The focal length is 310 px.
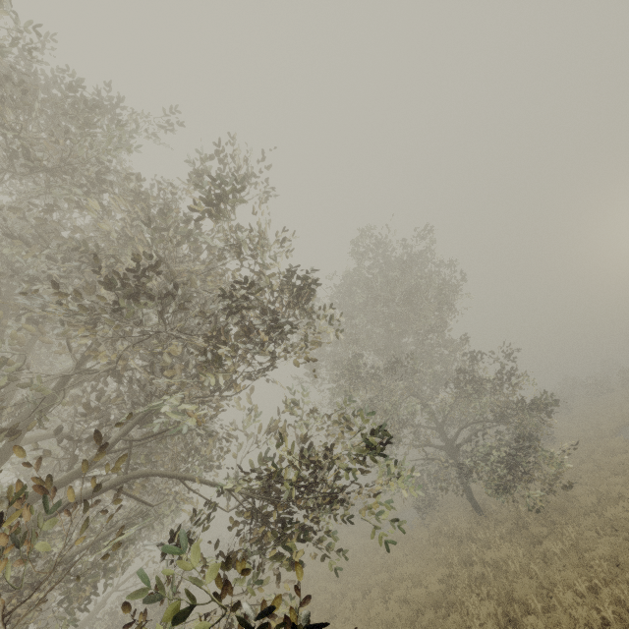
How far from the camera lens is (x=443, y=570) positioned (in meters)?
11.6

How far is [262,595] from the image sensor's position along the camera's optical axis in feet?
61.6

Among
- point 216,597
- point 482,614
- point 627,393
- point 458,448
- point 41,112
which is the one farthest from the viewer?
point 627,393

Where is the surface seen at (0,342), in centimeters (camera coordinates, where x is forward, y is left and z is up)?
(487, 486, -43)

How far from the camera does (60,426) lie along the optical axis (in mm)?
5707

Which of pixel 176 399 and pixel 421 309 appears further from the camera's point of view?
pixel 421 309

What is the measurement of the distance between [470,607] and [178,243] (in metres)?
12.3

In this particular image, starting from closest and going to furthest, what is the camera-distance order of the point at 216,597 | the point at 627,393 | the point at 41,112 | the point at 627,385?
1. the point at 216,597
2. the point at 41,112
3. the point at 627,393
4. the point at 627,385

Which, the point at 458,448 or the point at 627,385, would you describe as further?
the point at 627,385

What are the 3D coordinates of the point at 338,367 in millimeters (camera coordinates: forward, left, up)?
(16172, -1238, -2704)

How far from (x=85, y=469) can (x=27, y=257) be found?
413cm

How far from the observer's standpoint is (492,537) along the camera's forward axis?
1196 centimetres

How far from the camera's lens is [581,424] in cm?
2442

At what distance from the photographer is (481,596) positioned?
930cm

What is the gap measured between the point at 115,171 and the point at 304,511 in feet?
112

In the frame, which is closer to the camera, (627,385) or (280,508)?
(280,508)

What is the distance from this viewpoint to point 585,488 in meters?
13.1

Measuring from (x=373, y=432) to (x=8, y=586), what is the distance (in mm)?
6503

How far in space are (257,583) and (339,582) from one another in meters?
15.2

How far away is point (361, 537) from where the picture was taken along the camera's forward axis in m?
22.1

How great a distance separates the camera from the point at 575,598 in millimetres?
7648

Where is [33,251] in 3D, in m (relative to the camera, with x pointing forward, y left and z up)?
(5.41, 4.83, 1.09)
